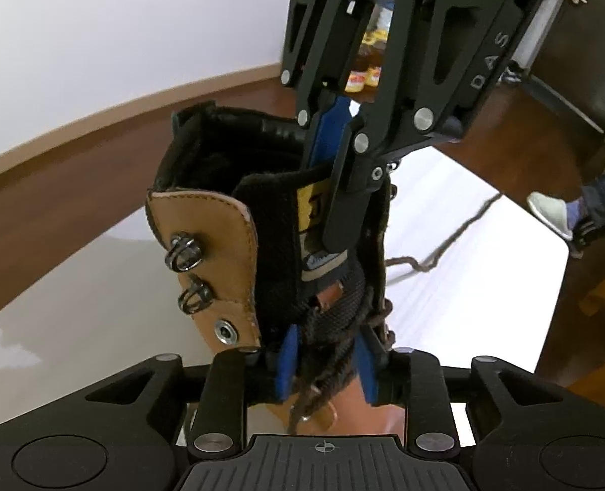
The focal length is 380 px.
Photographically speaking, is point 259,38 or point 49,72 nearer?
point 49,72

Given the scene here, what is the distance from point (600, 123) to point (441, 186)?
317.0cm

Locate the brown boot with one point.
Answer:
(217, 273)

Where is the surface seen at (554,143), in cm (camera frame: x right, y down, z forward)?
(161.1, -66.1, 195.4)

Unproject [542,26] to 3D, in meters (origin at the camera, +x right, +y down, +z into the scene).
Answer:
(1.985, -1.856, 2.271)

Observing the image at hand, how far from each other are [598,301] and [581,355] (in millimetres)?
224

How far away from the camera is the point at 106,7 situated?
984 millimetres

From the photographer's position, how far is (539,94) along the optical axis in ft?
8.18

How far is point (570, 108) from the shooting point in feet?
8.20

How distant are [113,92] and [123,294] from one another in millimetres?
1324

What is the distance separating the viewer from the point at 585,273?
126.5 centimetres

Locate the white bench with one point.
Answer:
(46, 292)

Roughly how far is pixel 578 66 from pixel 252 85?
2.75 metres

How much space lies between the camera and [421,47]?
117mm

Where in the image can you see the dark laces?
(323,378)

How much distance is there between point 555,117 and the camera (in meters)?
2.25

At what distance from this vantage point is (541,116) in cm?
217.4

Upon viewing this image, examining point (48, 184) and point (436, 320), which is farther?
point (48, 184)

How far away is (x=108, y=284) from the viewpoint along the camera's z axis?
299 millimetres

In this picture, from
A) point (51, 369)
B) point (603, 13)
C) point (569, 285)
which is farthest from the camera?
point (603, 13)
